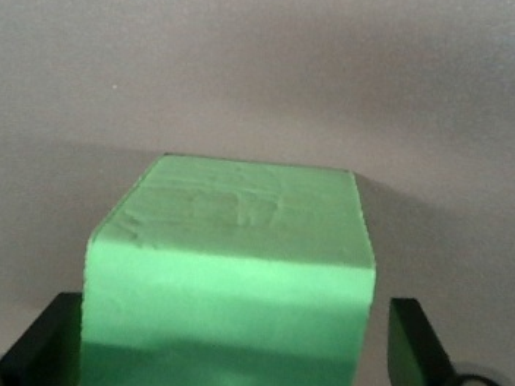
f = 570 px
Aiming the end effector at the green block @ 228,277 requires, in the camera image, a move up.
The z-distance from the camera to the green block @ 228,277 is 11.6 cm.
